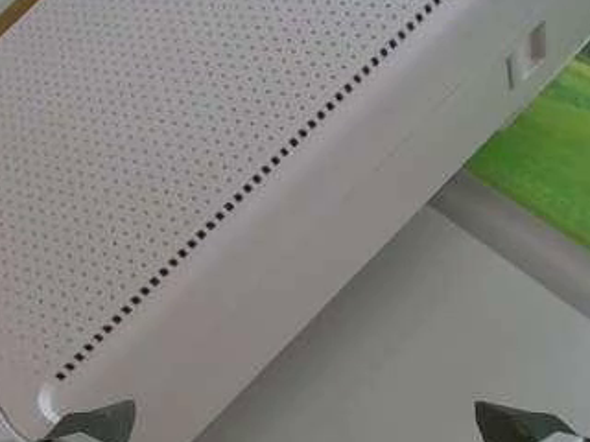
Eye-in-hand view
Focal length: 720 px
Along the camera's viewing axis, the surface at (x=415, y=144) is 0.90m out.
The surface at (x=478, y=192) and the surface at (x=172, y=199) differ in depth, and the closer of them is the surface at (x=172, y=199).
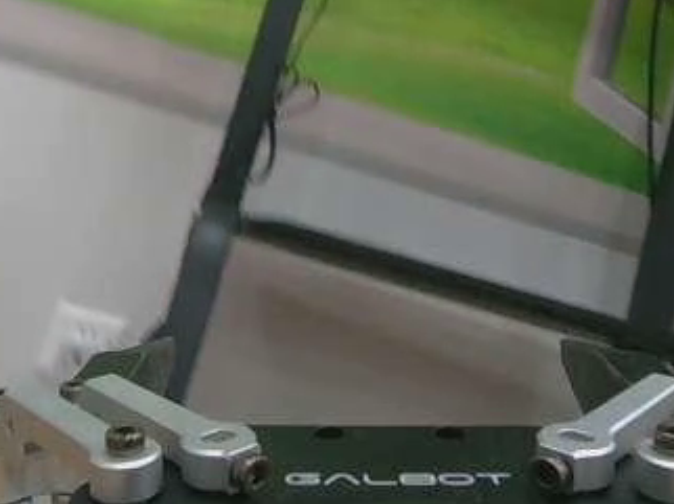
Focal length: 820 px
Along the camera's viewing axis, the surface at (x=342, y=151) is 1.04m out.
